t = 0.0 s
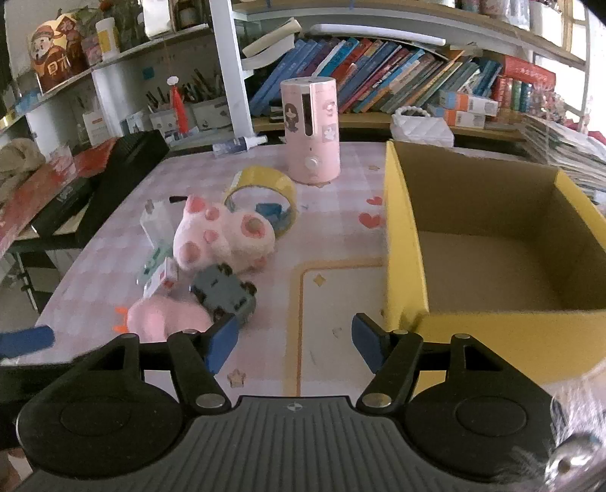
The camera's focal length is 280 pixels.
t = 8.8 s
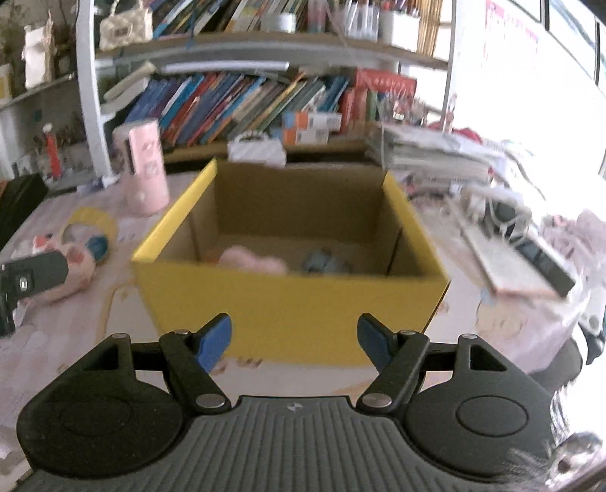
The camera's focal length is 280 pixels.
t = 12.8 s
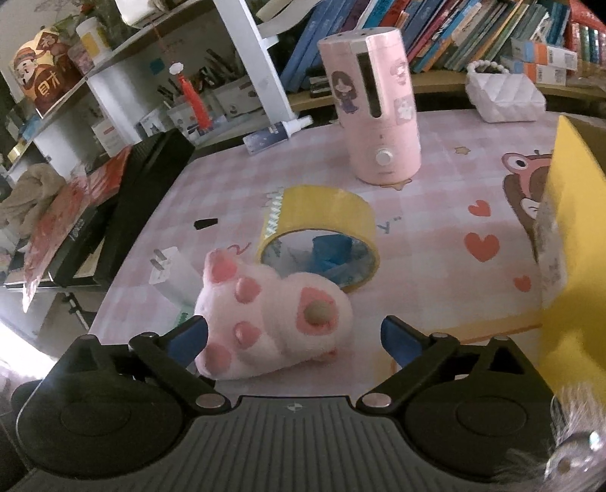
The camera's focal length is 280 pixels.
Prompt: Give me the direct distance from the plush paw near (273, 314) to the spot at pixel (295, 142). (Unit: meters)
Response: about 0.339 m

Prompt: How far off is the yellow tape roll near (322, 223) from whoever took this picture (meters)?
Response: about 0.177 m

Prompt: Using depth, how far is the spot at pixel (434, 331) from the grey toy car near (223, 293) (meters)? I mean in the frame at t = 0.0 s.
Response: about 0.174 m

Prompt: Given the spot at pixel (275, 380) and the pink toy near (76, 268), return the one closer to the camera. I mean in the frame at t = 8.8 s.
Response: the spot at pixel (275, 380)

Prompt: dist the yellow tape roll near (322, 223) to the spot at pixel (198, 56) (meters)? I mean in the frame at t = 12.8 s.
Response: about 0.719 m

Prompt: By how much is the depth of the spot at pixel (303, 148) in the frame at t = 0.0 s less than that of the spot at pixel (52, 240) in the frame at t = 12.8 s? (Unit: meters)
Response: 0.089 m

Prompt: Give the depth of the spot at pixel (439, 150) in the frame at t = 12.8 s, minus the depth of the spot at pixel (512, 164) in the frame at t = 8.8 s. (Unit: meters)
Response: -0.573 m

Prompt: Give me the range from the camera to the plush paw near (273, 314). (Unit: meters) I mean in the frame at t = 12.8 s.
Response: about 0.162 m

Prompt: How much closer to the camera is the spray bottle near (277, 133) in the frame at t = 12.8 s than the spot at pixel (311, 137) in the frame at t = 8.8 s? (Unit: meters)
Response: 0.251 m

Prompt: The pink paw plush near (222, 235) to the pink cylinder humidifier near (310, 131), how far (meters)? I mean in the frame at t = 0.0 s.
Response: about 0.212 m

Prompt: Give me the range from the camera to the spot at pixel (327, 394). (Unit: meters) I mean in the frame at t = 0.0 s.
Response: about 0.204 m

